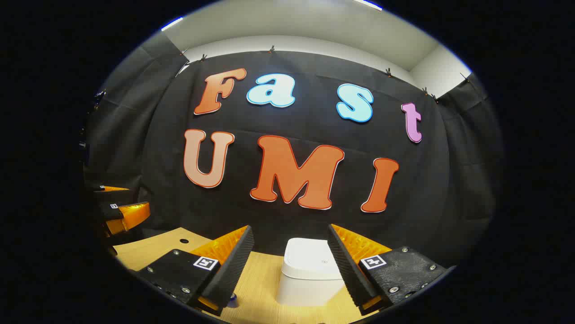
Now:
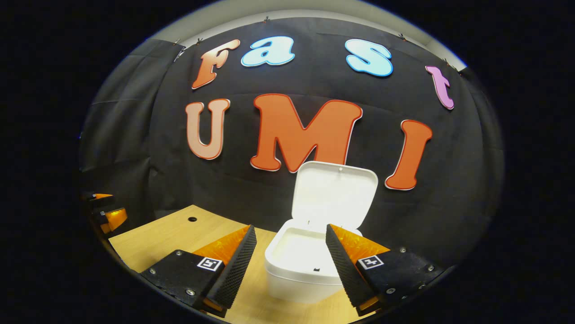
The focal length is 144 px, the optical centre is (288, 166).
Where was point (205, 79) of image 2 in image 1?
[208, 107]
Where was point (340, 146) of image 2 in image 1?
[325, 183]
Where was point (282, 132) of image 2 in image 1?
[280, 170]
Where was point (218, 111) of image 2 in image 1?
[221, 144]
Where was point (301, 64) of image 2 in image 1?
[300, 108]
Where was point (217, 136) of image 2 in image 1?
[218, 167]
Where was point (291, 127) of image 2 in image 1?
[288, 166]
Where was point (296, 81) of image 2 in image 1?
[294, 126]
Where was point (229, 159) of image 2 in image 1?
[227, 189]
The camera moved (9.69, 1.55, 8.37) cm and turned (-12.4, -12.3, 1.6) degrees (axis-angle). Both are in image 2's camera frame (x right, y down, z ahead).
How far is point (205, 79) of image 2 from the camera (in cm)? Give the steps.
Same point in image 1: (208, 107)
Lens distortion: too large to triangulate
Depth by eye: about 43.6 cm
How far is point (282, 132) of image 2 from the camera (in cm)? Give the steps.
Same point in image 1: (280, 170)
Lens distortion: small
Corrected for the turn = (280, 170) rotated by (12.4, 12.3, -1.6) degrees = (311, 138)
Disparity in x = 311 - 282 = 29 px
Pixels from centre = 311 - 288 = 23 px
Depth = (focal length * move right - pixels from centre * move ahead) / disparity = (144 * 9.69 - 23 * 8.37) / 29 = (1395.36 - 192.51) / 29 = 1202.85 / 29 = 41.5 cm
